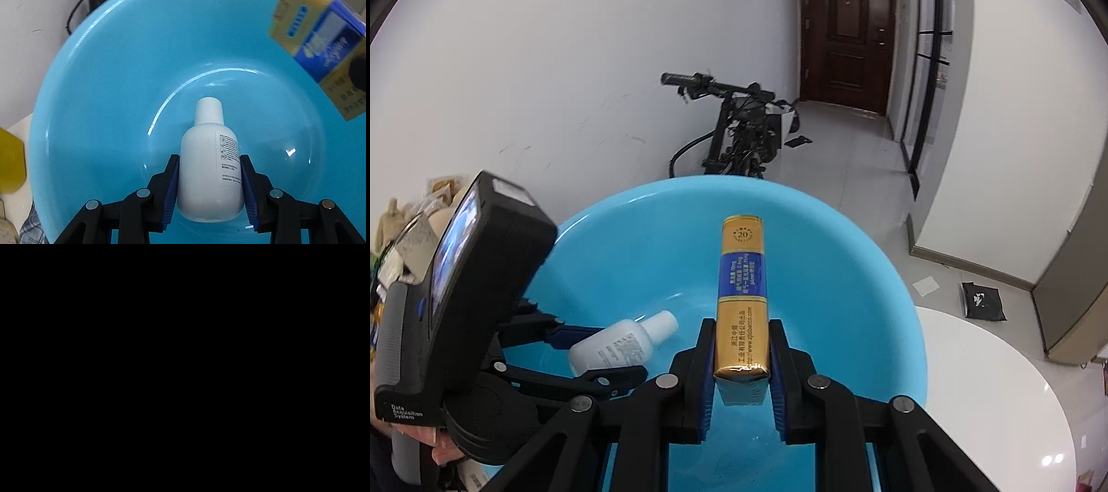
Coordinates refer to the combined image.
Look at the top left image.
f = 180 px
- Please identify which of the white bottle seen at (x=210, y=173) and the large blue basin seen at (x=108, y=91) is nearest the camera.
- The white bottle
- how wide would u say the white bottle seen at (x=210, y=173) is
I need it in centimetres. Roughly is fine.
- Around 3 centimetres
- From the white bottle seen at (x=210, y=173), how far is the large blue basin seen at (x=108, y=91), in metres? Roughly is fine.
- Around 0.10 metres
